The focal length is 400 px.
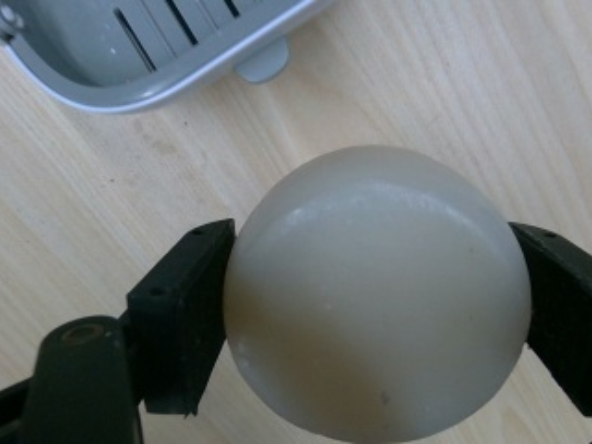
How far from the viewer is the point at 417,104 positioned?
179mm

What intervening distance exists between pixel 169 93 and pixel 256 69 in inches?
1.82

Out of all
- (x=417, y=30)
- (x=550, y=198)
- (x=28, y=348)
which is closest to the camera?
(x=417, y=30)

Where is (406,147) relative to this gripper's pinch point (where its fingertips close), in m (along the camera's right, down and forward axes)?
(0.032, -0.042, 0.074)

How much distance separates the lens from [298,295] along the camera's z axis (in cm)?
7.3

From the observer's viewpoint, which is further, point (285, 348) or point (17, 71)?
point (17, 71)

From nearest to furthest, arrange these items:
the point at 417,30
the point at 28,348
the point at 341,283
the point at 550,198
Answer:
1. the point at 341,283
2. the point at 417,30
3. the point at 550,198
4. the point at 28,348

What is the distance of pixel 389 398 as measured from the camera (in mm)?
76

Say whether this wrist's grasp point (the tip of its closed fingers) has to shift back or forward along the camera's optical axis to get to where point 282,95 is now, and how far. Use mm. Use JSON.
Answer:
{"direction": "forward", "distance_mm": 68}

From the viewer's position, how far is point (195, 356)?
73mm

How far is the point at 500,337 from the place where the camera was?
7.2 cm

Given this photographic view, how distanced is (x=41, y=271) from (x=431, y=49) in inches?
8.24

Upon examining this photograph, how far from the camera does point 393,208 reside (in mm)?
67

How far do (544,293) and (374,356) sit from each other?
0.037m

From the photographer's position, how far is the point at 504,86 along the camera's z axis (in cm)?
17.6

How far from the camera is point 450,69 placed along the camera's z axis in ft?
0.572

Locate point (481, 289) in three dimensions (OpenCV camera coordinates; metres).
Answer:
(0.033, 0.012, 0.069)

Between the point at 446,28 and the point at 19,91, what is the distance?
18.4 centimetres

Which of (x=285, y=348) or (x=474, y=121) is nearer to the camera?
(x=285, y=348)

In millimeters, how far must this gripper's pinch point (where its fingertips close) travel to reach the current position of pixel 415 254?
43

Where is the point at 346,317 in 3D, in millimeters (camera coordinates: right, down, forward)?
(9, 17, 73)

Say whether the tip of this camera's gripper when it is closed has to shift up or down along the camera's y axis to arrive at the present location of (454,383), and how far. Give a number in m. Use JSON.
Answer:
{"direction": "down", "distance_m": 0.025}

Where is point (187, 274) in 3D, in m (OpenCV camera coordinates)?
(-0.019, 0.009, 0.074)

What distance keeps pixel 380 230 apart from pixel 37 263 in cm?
19.3

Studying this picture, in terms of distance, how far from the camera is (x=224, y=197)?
0.193 m

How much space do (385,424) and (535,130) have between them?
0.165 meters

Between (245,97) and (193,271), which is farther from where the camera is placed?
(245,97)
